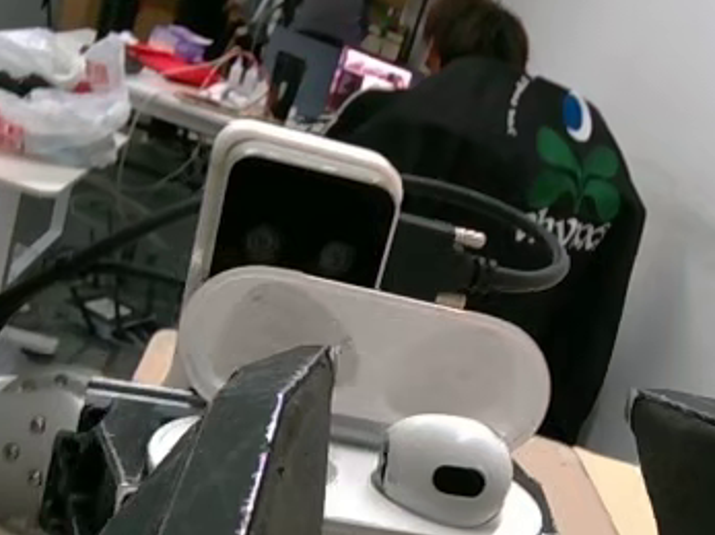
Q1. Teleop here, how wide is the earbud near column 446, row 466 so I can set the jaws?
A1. around 24 mm

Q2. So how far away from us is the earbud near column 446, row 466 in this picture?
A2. around 139 mm

